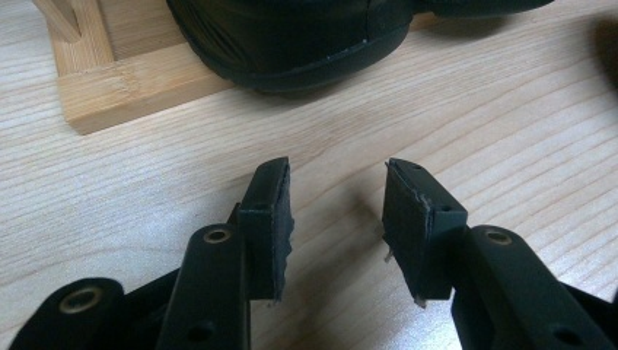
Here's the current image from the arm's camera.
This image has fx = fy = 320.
1. Would you say the spot at (45,63) sits under 21 cm away from the camera? Return a boolean.
True
2. What is the distance between the black shoe at (292,37) and the spot at (120,190), measured point to point, in centimeters? Just the number.
7.8
3. What depth does the camera see the black shoe at (292,37) at, in centimeters? Just the number.
9.1
4. The spot at (120,190) closer than 19 cm to the lens? Return a boolean.
True
5. Nearer to camera: the spot at (191,183), or the spot at (398,260)?
spot at (398,260)
6. What's the z-distance of the spot at (53,83) from the camera, in centimeters? Just the number.
12.6
